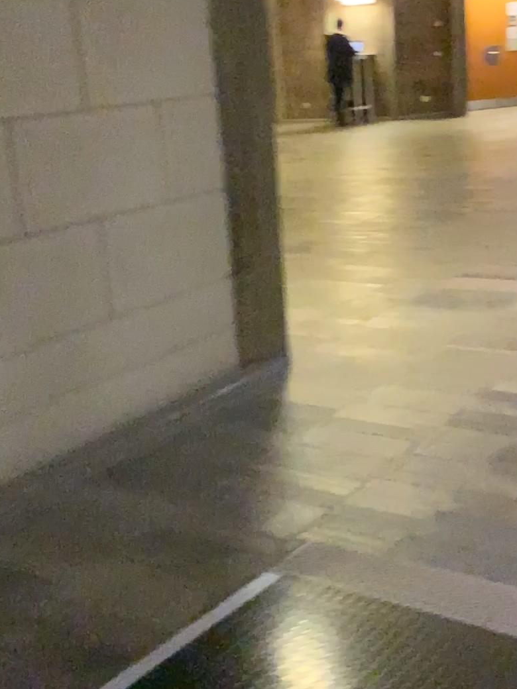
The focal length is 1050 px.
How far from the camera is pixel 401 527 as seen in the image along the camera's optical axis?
323cm

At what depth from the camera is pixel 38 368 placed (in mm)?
3872

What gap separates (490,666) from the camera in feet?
7.99

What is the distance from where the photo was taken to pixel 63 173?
387 cm

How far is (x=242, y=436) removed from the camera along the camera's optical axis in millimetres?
4070

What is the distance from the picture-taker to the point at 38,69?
371 cm

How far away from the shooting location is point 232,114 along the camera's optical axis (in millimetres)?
4588

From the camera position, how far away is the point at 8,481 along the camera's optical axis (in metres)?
3.71

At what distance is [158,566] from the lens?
3103 millimetres

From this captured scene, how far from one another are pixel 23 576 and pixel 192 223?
6.33 feet

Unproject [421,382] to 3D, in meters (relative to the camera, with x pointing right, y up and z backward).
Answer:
(0.70, -0.16, -4.54)

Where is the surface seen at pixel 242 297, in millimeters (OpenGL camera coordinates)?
(-74, 212, -4811)

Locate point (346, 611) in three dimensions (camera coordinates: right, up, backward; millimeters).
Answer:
(229, -691, -2725)
